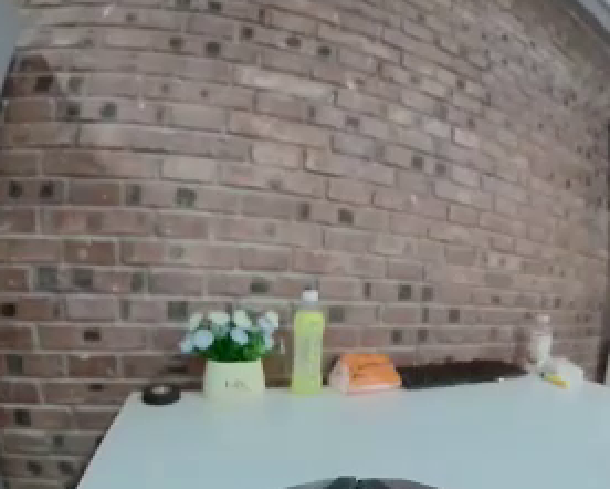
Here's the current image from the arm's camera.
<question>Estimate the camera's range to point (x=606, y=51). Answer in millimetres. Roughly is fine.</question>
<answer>Somewhere near 1308 mm.</answer>
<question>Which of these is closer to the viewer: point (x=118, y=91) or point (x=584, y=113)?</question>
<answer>It looks like point (x=118, y=91) is nearer.</answer>
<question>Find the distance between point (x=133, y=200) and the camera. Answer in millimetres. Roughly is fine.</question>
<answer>673 mm.</answer>
